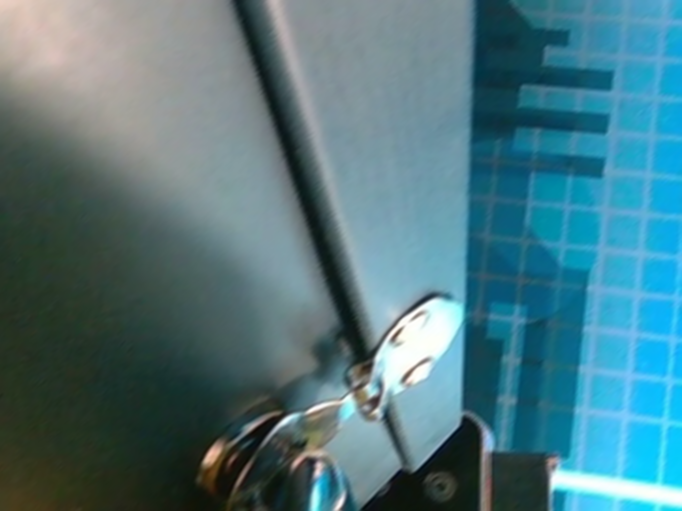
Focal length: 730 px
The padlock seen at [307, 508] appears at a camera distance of 70 mm.
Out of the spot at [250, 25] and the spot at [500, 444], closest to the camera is the spot at [250, 25].
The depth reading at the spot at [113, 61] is 45 mm.
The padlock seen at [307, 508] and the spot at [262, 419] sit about 15 mm from each other.
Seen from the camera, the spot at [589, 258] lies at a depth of 703 mm.
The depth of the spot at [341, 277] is 82 mm.
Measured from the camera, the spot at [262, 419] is 82 mm away.
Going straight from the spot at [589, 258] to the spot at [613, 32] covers 227 mm.
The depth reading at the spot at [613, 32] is 744 mm.
